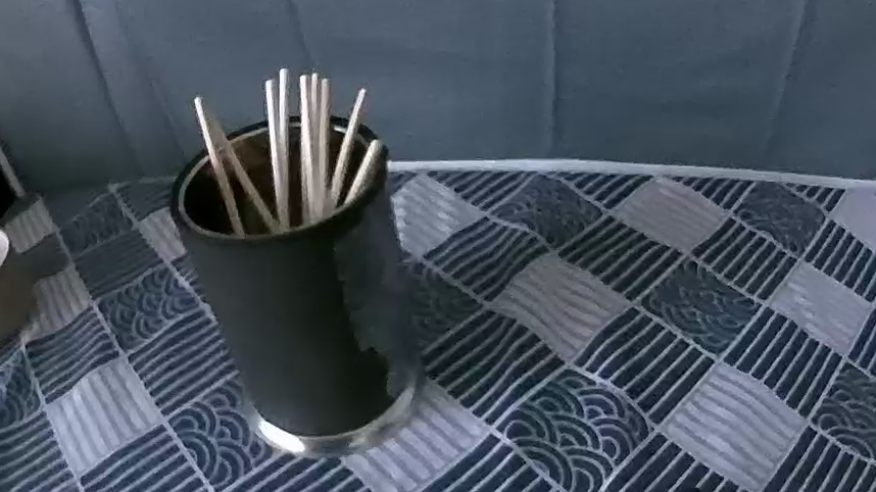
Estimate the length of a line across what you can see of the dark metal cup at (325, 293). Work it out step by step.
Physical span: about 10.4 cm
Opposite edges: (213, 313), (406, 279)
Span in the image = sqrt((406 - 213)^2 + (313 - 279)^2) = 196 px
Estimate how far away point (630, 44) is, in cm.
43.9
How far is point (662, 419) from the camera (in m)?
0.364
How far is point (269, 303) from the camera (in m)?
0.293
